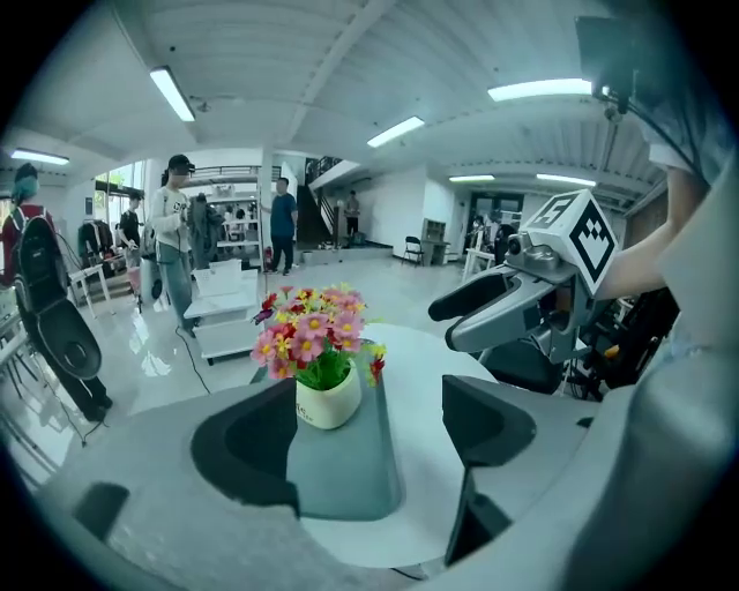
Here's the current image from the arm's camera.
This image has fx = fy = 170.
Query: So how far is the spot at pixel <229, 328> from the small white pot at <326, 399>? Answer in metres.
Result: approx. 1.215 m
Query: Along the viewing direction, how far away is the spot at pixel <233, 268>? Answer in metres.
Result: approx. 1.122 m
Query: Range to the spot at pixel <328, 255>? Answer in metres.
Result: approx. 4.191 m
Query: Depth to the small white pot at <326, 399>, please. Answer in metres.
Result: approx. 0.200 m
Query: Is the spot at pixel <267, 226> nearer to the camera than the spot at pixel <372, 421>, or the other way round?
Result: the spot at pixel <372, 421>
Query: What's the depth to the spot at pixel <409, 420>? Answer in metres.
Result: approx. 0.243 m
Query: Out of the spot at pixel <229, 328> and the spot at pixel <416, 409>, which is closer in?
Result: the spot at pixel <416, 409>
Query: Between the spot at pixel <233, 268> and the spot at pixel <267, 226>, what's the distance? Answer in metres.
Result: approx. 2.665 m
